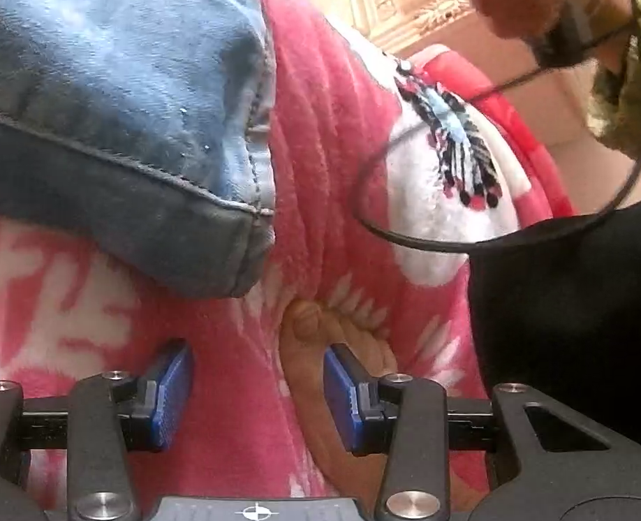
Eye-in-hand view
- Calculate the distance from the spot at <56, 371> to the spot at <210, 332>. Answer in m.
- The segment joining the spot at <56, 371> and the spot at <210, 332> has a length of 0.067 m.
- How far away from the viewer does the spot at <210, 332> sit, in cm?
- The depth of the spot at <210, 332> is 18.6 cm.
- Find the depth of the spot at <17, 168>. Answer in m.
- From where the picture was taken, the spot at <17, 168> is about 0.116 m away.
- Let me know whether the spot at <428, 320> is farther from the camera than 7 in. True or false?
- True
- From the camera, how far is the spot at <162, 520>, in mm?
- Seen from the camera, the spot at <162, 520> lies at a depth of 62 mm.
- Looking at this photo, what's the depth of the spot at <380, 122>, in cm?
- Seen from the camera, the spot at <380, 122> lies at a depth of 26.8 cm.
